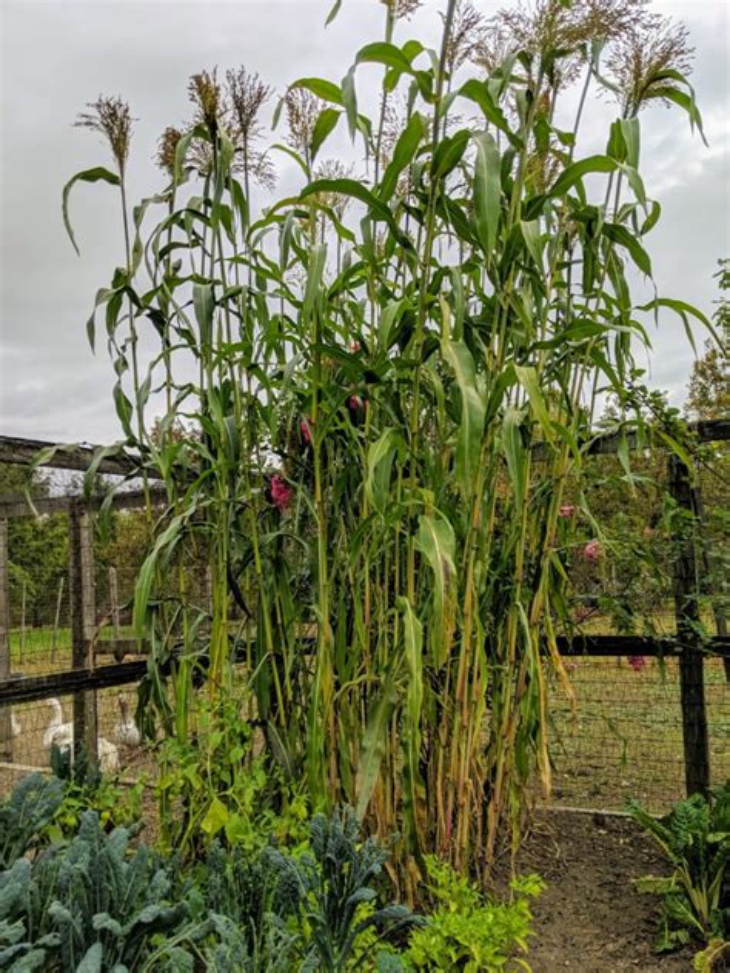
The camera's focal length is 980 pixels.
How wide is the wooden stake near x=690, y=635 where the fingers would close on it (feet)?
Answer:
Roughly 0.3 feet
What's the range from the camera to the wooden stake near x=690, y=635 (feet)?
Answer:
Roughly 12.6 feet
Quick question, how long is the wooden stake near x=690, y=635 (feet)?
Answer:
Roughly 4.4 feet
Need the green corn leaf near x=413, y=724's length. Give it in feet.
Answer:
Roughly 2.3 feet
